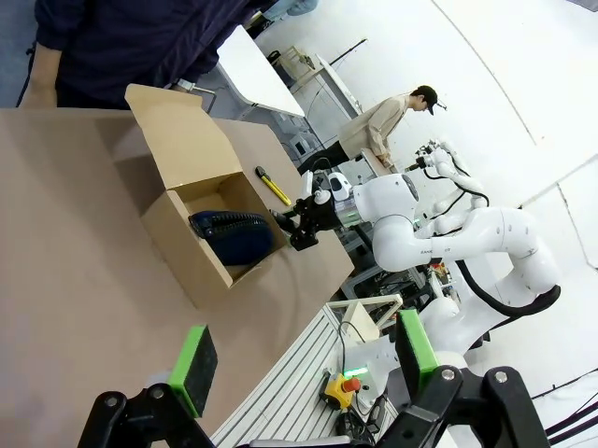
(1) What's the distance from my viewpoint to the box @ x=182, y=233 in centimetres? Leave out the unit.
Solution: 50.8
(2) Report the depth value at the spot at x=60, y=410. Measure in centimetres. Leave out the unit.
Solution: 27.9
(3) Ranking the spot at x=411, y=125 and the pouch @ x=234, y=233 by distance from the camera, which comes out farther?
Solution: spot at x=411, y=125
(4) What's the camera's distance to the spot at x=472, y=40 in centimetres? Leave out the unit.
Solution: 329.6
